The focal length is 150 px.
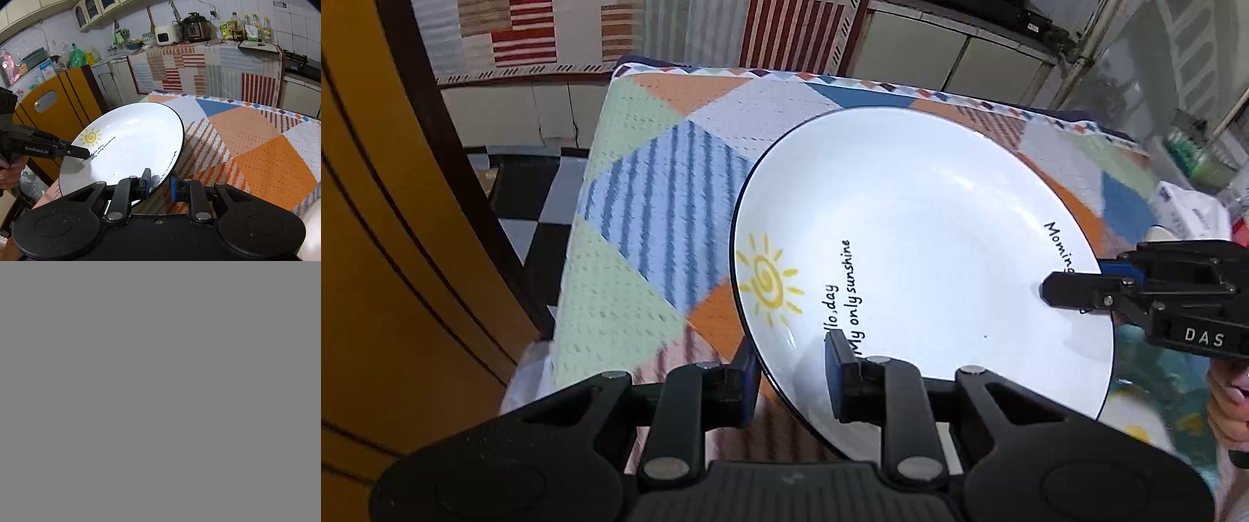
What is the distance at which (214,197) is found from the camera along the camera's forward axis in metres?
0.082

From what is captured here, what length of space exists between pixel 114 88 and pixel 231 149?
5.984 feet

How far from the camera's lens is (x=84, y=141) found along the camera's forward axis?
229 mm

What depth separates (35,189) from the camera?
3.350 feet

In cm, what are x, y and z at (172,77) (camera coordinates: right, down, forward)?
(11.5, -53.0, 119.3)

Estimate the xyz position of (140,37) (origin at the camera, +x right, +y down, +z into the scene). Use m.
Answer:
(-0.221, -1.248, 1.504)

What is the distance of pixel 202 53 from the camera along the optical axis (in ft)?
2.943

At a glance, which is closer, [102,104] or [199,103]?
[199,103]

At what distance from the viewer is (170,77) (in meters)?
1.210

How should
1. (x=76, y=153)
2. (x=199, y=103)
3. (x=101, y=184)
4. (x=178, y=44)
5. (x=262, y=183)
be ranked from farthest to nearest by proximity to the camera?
(x=178, y=44)
(x=199, y=103)
(x=76, y=153)
(x=262, y=183)
(x=101, y=184)

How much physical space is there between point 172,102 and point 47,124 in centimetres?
42.1

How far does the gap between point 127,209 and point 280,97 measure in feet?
3.685

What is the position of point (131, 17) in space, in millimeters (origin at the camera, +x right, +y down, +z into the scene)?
(-335, -1482, 1348)

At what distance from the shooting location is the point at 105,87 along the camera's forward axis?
1896 mm

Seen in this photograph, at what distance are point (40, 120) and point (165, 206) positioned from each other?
48.2 centimetres

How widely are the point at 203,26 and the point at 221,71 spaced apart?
46.7cm

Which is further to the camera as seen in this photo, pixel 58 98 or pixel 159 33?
pixel 159 33

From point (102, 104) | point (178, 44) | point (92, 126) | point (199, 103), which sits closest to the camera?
point (92, 126)

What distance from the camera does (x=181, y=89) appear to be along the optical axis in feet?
4.018

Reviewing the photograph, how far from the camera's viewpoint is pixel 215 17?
3.001 feet

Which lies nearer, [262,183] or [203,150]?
[262,183]

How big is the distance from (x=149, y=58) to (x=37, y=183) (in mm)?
1527

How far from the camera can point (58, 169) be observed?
0.449 meters
